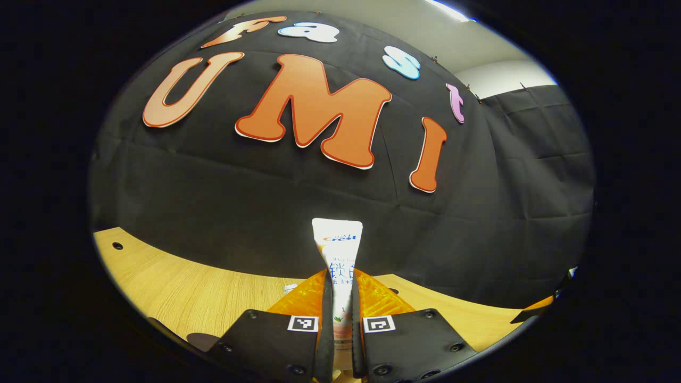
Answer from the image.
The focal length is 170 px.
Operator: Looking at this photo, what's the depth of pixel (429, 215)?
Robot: About 66.2 cm.
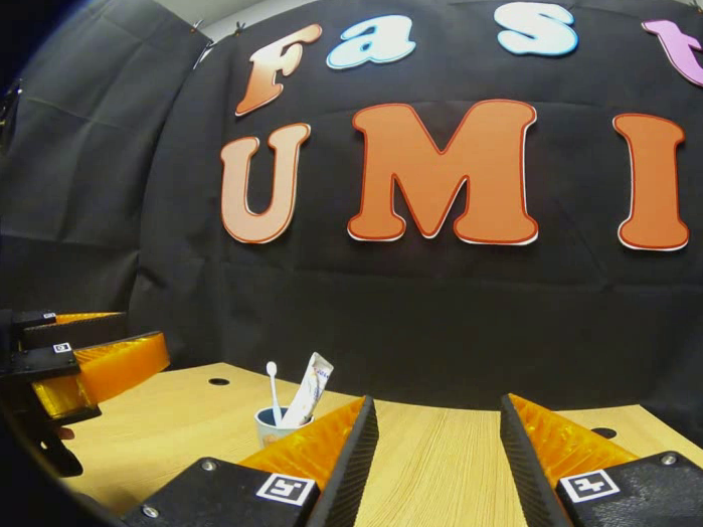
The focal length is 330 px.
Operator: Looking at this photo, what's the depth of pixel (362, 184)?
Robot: About 58.7 cm.
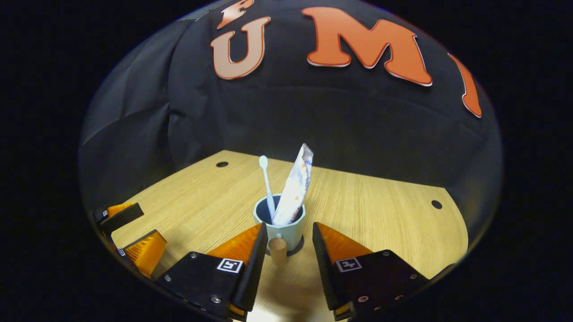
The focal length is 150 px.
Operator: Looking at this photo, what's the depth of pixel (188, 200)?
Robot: About 30.0 cm.
